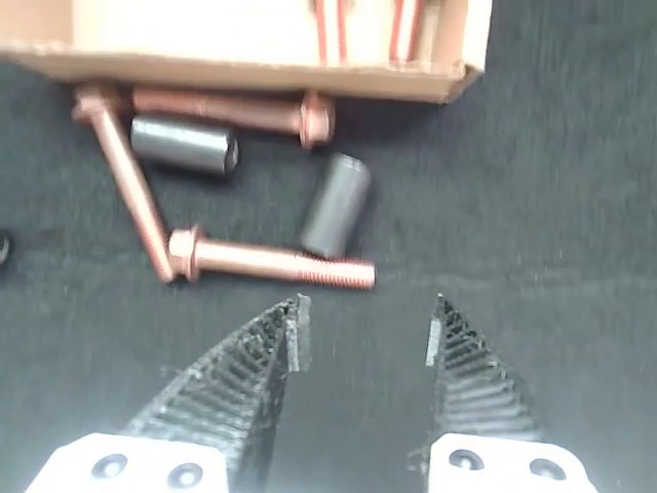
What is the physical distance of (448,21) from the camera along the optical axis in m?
0.150

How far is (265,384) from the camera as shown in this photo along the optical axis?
97mm

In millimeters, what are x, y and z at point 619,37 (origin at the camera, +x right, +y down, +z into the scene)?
(103, -71, 163)

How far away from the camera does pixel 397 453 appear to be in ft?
0.606

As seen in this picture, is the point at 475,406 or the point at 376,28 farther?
the point at 376,28

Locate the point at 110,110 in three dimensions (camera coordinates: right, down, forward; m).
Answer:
(-0.074, -0.045, 0.162)

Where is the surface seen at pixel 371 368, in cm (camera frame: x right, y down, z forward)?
(1.8, 5.0, 18.4)

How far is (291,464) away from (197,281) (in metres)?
0.084

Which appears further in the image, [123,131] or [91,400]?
[91,400]

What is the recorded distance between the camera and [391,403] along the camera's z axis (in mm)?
184

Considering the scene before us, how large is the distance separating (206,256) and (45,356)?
9.2 centimetres

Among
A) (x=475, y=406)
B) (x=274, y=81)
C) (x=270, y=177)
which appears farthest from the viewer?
(x=270, y=177)

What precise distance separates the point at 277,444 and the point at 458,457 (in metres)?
0.130

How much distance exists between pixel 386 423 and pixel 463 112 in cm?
12.2

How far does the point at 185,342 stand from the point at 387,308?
8.3 centimetres

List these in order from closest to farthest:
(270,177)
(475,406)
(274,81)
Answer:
(475,406) < (274,81) < (270,177)

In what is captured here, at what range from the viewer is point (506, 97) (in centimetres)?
16.8

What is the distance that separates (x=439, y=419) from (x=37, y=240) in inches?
6.96

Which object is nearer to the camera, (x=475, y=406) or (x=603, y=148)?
(x=475, y=406)

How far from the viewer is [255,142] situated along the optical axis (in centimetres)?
17.6

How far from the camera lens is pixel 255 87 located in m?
0.161

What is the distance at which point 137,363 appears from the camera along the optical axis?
195 millimetres

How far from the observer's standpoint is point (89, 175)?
18.6 centimetres
